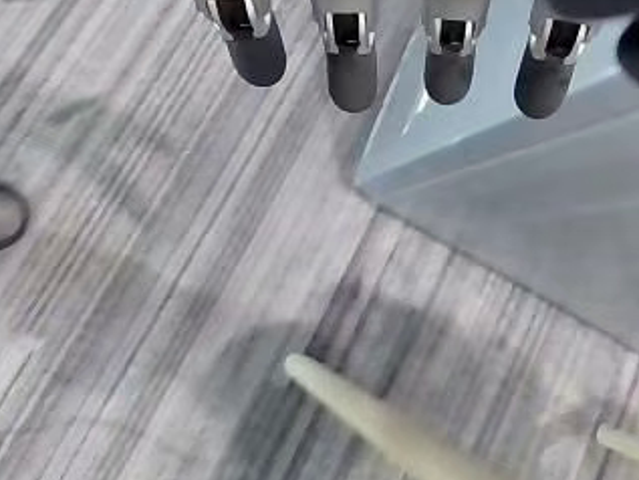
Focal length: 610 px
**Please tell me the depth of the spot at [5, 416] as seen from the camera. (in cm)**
Around 58.3 cm.

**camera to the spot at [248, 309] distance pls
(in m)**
Around 0.623 m.

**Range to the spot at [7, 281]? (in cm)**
Around 57.8 cm.

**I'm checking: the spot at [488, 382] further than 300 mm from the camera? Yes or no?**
Yes.

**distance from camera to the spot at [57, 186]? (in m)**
Around 0.585 m.

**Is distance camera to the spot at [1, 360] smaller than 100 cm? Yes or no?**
Yes.

